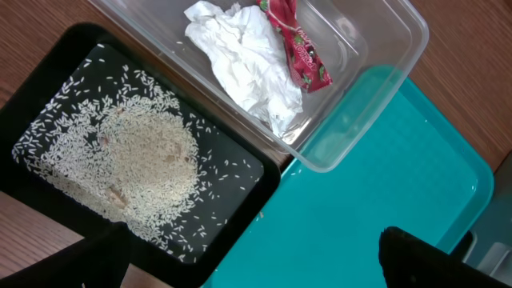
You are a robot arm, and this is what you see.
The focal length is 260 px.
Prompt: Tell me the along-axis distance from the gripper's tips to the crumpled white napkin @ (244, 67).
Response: approx. 23.1 cm

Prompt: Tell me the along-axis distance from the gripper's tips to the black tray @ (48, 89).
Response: approx. 20.6 cm

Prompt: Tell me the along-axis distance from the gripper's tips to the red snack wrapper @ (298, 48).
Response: approx. 22.8 cm

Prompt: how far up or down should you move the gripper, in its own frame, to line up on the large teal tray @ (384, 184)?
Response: down: 14.9 cm

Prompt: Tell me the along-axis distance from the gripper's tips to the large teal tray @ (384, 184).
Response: approx. 24.8 cm

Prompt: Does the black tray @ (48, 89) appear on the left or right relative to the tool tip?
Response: left

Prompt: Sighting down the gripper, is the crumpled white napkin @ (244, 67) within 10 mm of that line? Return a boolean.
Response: false

